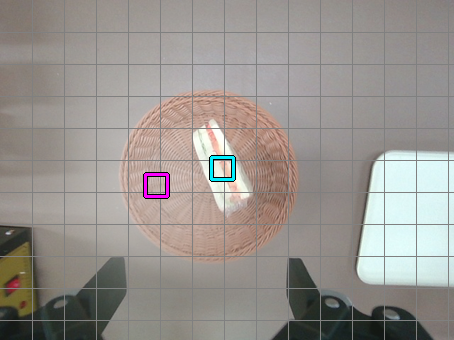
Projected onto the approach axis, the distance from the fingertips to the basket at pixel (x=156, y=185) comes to 34 centimeters.
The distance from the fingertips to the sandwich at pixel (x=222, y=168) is 24 centimeters.
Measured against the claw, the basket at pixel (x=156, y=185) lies left.
